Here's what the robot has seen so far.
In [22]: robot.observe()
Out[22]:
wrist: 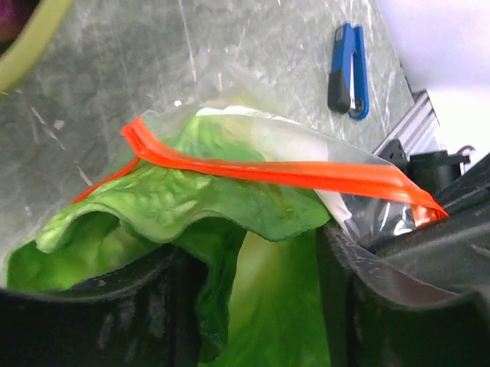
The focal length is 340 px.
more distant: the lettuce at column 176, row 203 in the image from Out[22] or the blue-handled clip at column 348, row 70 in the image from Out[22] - the blue-handled clip
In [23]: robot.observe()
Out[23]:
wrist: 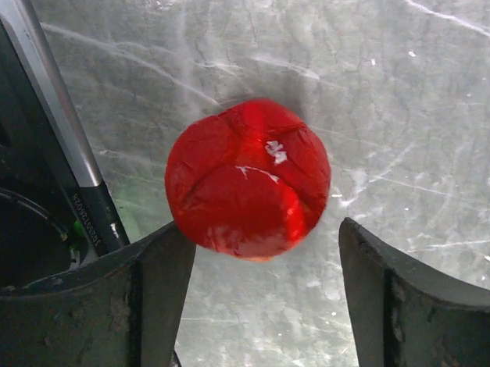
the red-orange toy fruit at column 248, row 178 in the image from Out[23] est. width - 6 cm
